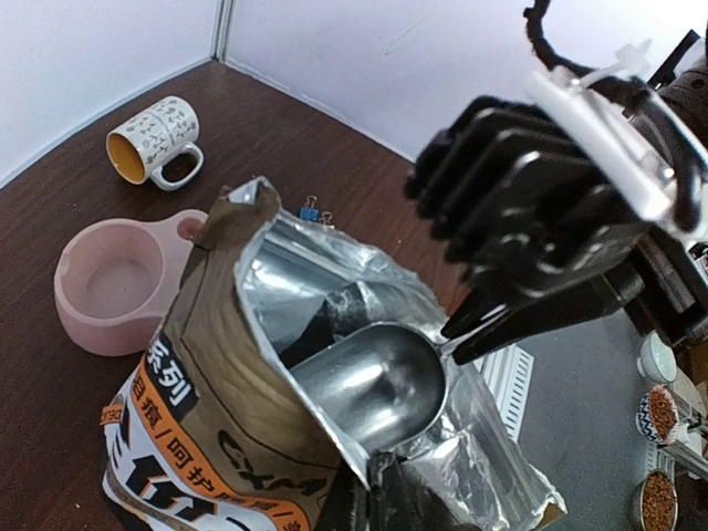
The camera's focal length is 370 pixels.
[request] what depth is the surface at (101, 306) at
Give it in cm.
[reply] approximately 35.2 cm
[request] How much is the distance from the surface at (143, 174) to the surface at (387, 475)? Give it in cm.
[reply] approximately 52.6 cm
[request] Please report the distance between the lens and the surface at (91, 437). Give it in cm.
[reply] approximately 28.3 cm
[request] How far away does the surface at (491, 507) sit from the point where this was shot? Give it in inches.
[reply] approximately 5.7 in
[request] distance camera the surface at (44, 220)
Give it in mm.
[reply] approximately 376 mm
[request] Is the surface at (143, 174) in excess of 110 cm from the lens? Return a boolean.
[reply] false
